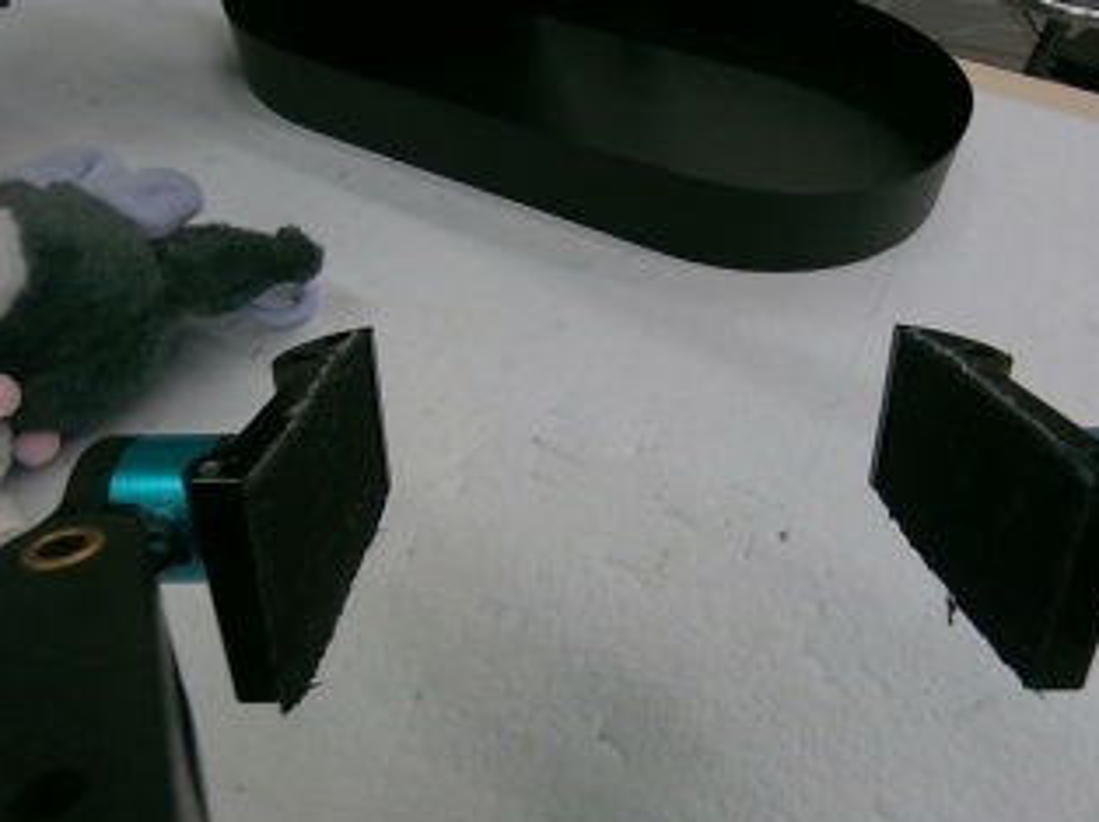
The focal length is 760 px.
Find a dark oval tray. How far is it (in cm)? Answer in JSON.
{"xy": [736, 134], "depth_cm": 29.2}
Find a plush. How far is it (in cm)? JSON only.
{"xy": [1, 344], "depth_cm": 15.5}
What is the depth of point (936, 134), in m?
0.278
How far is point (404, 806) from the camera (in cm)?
13.9
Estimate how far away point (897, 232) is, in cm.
24.8
